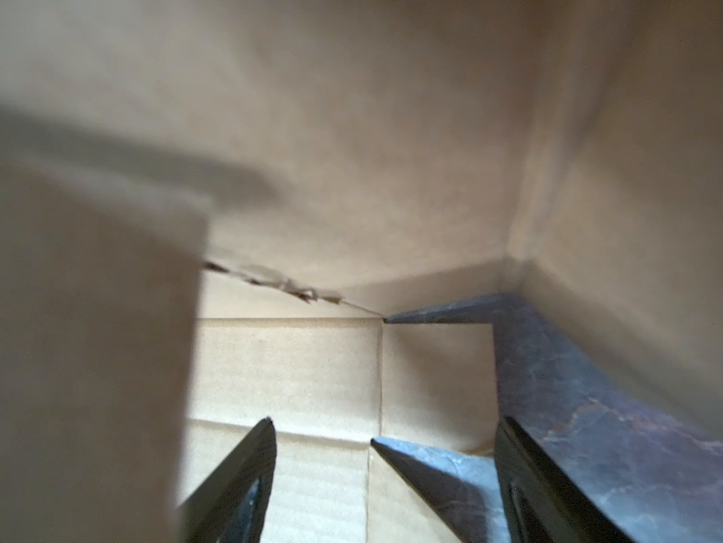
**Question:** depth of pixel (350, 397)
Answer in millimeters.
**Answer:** 140 mm.

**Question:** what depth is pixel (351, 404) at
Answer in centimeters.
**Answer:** 14.0 cm.

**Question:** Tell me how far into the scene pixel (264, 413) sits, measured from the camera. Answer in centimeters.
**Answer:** 15.6 cm.

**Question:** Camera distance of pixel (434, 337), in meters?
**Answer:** 0.129 m.

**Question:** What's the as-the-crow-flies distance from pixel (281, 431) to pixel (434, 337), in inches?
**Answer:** 3.4 in.

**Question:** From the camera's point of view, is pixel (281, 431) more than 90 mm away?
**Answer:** Yes.

